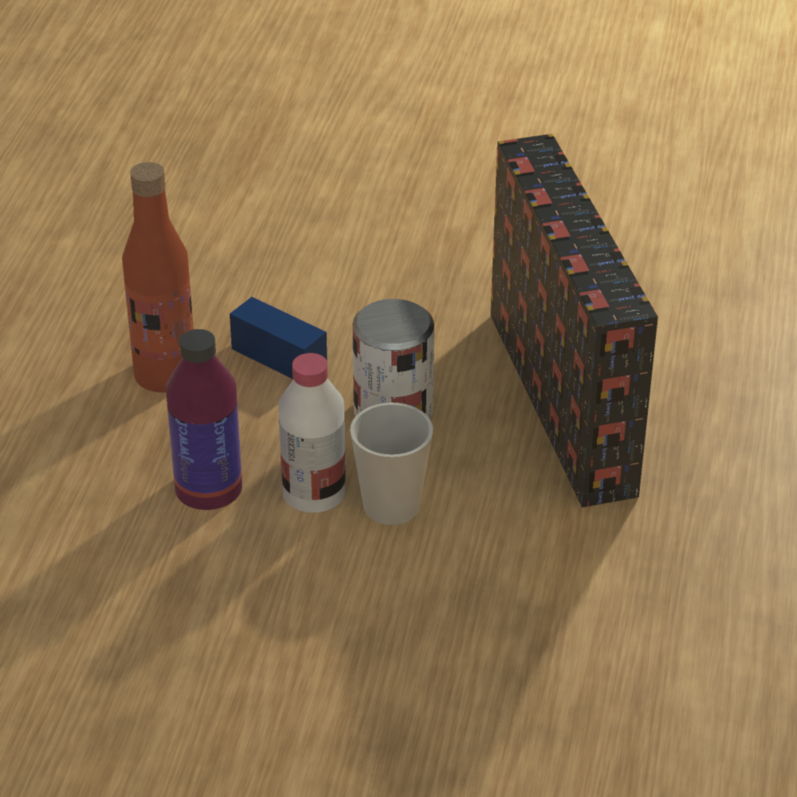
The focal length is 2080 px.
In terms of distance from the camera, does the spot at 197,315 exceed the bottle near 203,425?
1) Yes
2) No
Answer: 1
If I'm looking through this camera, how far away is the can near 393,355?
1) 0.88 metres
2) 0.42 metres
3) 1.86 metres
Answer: 3
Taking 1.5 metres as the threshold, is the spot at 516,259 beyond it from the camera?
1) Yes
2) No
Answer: 1
